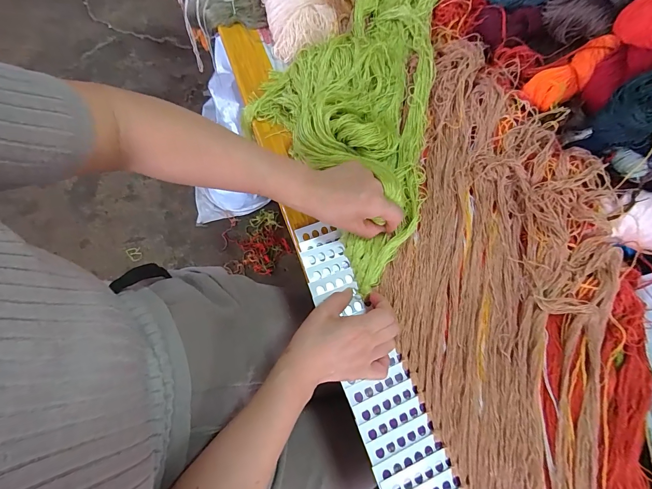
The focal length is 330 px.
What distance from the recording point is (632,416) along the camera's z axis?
14.92 inches

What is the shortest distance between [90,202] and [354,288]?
1033mm

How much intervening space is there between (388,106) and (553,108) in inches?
8.37

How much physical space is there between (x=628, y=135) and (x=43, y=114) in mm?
561

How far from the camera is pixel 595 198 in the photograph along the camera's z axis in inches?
15.63

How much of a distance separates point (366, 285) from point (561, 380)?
244 millimetres

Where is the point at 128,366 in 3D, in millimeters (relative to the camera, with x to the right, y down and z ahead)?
(-158, 97, 267)

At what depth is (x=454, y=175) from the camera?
1.486 feet

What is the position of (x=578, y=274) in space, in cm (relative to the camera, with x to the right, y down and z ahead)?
(30.5, 3.7, 40.4)

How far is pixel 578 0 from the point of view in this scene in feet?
1.324

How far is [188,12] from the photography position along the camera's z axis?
0.605 meters

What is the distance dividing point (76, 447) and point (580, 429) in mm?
467

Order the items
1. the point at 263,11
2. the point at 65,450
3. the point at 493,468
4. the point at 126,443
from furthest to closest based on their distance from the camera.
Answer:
the point at 263,11 → the point at 493,468 → the point at 126,443 → the point at 65,450

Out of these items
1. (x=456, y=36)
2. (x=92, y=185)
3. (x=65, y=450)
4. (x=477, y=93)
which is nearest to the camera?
(x=65, y=450)

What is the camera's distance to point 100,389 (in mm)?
231

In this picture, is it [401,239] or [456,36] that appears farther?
[456,36]

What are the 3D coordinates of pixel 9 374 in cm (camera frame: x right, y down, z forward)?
(-17.3, 7.1, 18.2)

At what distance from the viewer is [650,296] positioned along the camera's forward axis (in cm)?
43.4

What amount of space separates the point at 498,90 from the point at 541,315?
29.8 centimetres

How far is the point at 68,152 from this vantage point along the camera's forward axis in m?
0.279

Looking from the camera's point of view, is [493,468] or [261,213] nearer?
[493,468]

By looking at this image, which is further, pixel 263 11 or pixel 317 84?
pixel 263 11

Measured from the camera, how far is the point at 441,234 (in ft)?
1.432
